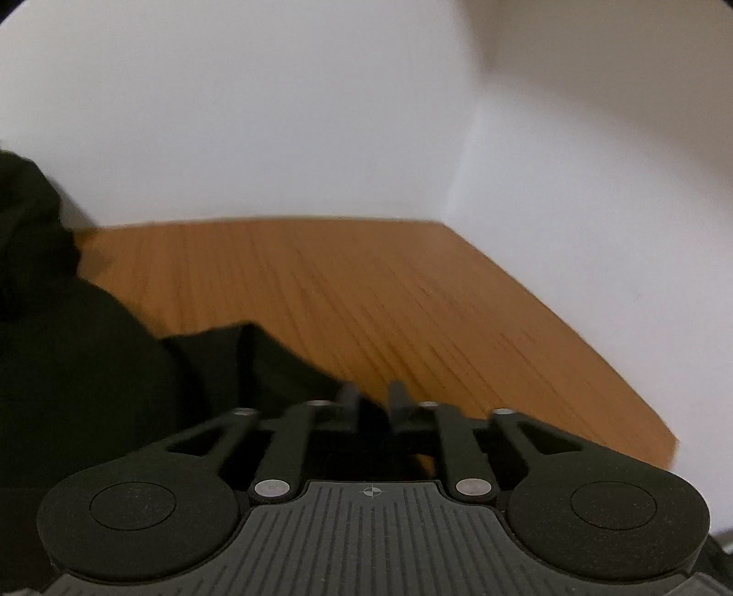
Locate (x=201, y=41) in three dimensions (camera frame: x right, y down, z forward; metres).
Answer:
(-0.197, -0.310, 0.262)

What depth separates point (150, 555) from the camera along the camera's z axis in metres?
0.034

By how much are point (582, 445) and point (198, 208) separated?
0.458 meters

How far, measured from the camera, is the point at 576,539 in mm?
39

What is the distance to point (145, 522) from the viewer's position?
41mm

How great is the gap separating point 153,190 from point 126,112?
108 millimetres

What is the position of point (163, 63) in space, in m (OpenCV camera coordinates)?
(-0.233, -0.275, 0.248)

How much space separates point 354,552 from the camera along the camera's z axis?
4.2 centimetres

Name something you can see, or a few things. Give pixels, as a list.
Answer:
- wooden table (413,294)

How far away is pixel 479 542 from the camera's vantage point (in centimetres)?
4.3

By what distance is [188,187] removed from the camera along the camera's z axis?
36.4 centimetres

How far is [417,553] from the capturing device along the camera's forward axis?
4.2 centimetres

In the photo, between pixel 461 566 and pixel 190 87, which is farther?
pixel 190 87

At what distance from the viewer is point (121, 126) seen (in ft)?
0.847

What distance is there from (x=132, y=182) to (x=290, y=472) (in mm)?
408

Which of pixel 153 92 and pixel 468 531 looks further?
pixel 153 92

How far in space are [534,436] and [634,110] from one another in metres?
0.416
